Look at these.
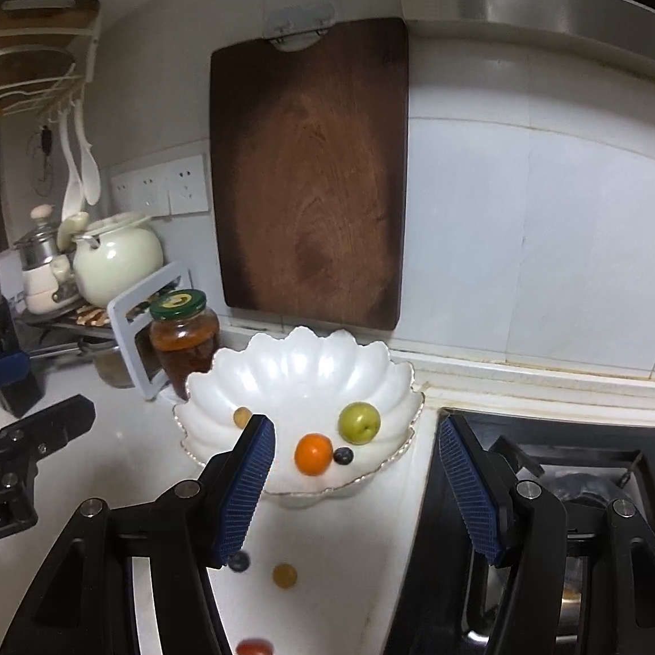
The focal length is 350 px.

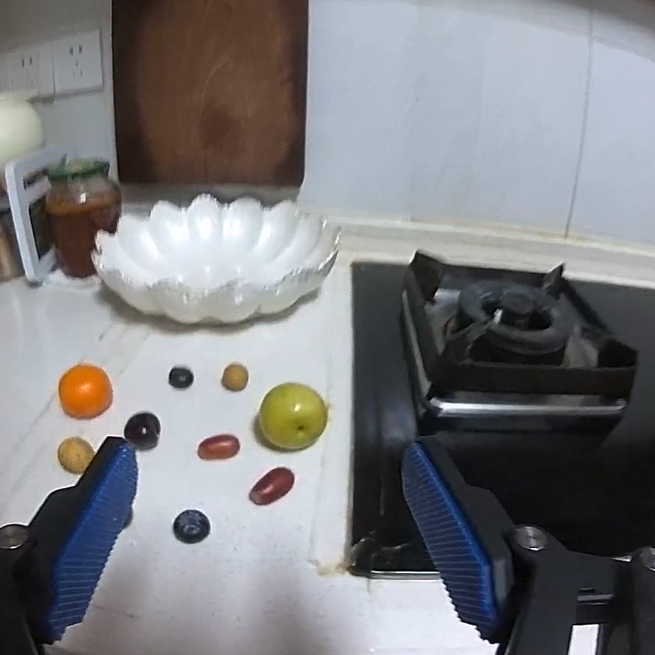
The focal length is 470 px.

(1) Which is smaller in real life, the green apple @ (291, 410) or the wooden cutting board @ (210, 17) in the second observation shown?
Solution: The green apple.
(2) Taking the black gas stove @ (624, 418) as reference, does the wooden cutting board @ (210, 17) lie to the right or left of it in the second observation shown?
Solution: Left.
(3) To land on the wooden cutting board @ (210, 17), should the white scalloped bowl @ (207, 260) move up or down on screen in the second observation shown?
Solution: Up.
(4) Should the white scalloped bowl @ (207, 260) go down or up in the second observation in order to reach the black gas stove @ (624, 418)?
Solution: Down.
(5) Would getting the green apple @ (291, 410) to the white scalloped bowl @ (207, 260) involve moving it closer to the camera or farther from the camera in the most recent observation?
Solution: Farther.
